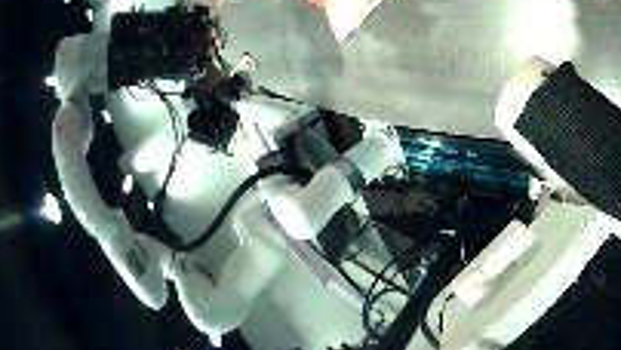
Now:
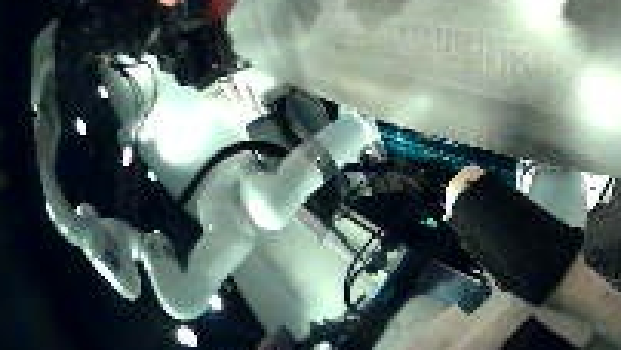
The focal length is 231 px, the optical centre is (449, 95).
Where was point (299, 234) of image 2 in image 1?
[303, 280]
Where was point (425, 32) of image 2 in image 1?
[446, 43]
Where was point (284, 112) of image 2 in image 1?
[293, 149]
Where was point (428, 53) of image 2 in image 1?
[449, 60]
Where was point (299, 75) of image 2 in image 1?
[324, 96]
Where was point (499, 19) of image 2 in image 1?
[502, 27]
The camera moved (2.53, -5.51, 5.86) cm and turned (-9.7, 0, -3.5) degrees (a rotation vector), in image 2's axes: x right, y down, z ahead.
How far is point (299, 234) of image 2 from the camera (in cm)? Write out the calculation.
In image 1: (303, 280)
Lens distortion: too large to triangulate
Estimated depth ≈ 353.9 cm
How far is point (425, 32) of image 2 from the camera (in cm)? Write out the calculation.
In image 1: (446, 43)
Lens distortion: small
With the camera's turn undone = (446, 43) rotated by (9.7, 0, 3.5) degrees = (450, 0)
Disparity in y = 0 - 32 = -32 px
Pixels from centre = 0 - 95 = -95 px
Depth = (focal length * move down - pixels from centre * move ahead) / disparity = (231 * (-5.51) - (-95) * 5.86) / (-32) = (-1272.81 - (-556.7)) / (-32) = -716.11 / (-32) = 22.4 cm
